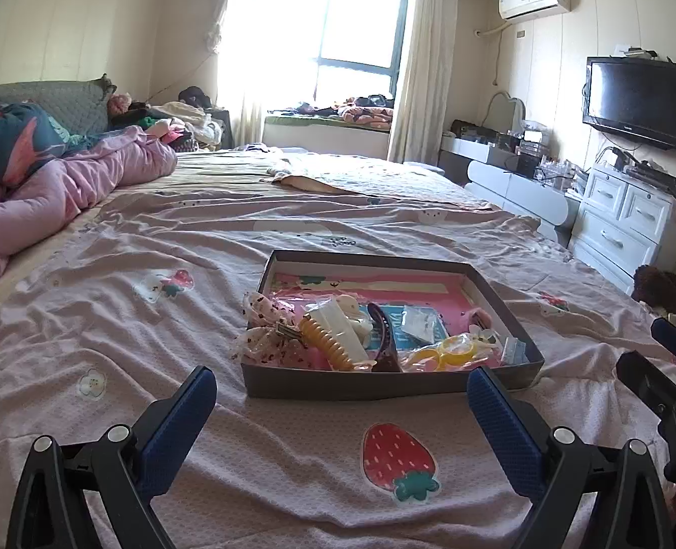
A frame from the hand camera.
the surface at (391,72) distance from lens	286.9 cm
measured distance the surface at (373,203) to the surface at (486,503)	73.5 cm
the surface at (469,292) camera distance	44.2 cm
the surface at (104,168) distance from lens	72.5 cm
nearest to cam (the surface at (403,191)|the surface at (373,203))	the surface at (373,203)
depth at the surface at (486,503)	15.9 cm
lens-to-surface at (415,151) distance	271.3 cm
